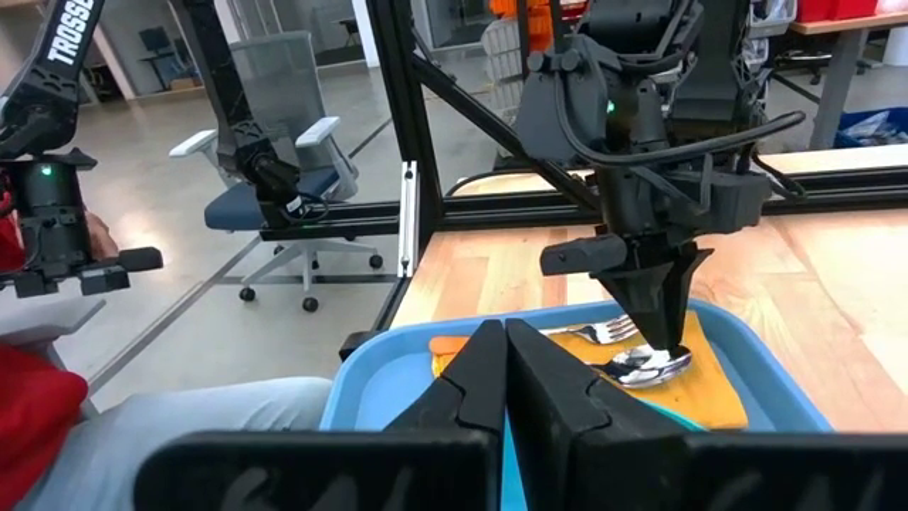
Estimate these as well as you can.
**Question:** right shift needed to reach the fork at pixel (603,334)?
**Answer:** Yep.

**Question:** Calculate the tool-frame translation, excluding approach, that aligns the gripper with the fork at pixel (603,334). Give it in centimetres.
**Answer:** 11.9 to the right / 15.1 down

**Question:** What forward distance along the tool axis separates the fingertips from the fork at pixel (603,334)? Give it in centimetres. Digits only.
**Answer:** 26.0

